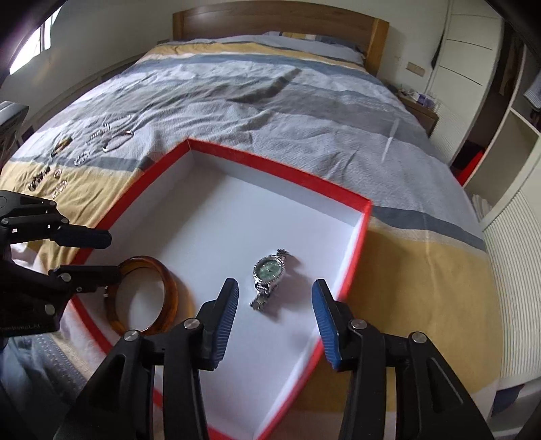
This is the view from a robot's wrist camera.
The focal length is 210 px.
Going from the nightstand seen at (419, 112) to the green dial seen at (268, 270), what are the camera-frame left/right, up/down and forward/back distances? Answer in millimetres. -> left: 1059, down: 893 and back: 914
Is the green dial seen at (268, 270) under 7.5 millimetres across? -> Nope.
